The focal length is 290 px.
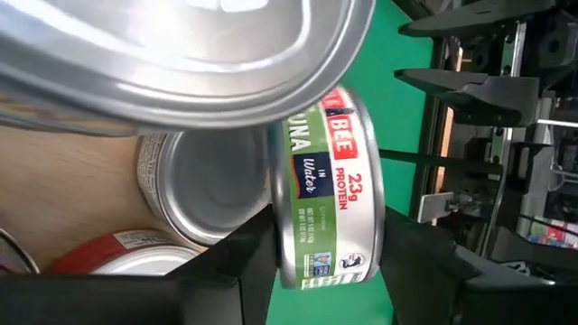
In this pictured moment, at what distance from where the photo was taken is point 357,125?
9.3cm

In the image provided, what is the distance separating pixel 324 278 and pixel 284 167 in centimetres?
3.8

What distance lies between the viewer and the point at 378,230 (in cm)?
8.1

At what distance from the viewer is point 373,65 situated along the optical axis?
1.196ft

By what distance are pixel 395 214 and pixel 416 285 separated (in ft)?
0.102

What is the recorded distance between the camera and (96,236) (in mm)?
138

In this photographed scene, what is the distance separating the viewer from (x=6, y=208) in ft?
0.375

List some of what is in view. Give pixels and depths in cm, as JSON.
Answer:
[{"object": "green-and-white labelled tuna tin", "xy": [327, 193], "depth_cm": 8.7}]

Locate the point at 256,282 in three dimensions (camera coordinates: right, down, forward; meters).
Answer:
(-0.008, 0.028, 0.069)

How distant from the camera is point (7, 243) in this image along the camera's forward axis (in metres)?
0.115

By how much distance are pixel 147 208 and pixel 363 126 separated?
120mm

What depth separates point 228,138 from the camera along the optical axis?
14.4 cm

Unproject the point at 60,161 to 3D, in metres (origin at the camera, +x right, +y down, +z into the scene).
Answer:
(-0.099, -0.002, 0.124)

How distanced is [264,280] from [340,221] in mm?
28

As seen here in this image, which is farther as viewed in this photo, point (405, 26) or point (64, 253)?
point (405, 26)

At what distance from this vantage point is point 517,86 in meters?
0.172

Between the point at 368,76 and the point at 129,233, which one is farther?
the point at 368,76

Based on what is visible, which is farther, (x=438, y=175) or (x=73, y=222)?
(x=438, y=175)
